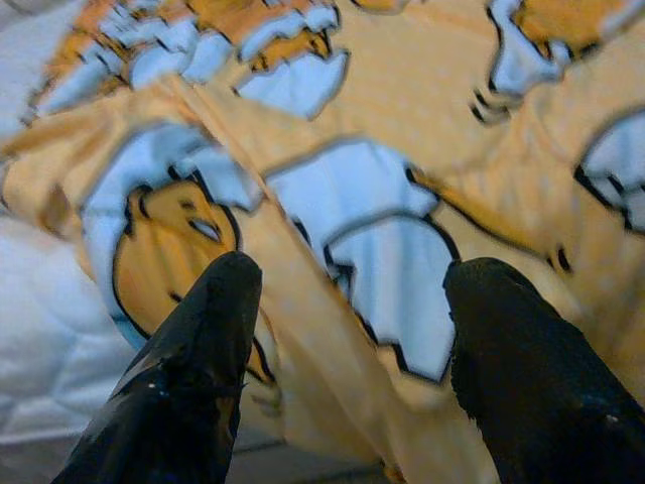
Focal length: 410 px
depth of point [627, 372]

Seen from the camera, point [627, 372] lies at a depth of 36.1 centimeters.

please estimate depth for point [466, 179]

The depth of point [466, 179] is 32.4 centimeters.

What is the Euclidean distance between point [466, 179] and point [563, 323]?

The real-world distance between point [466, 179] and point [563, 323] is approximately 26.6 centimeters.

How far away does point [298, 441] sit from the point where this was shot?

Judging by eye, point [298, 441] is 36.2 centimeters from the camera.

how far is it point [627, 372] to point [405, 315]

The real-world distance between point [627, 372] and point [405, 315] is approximately 23.9 centimeters.

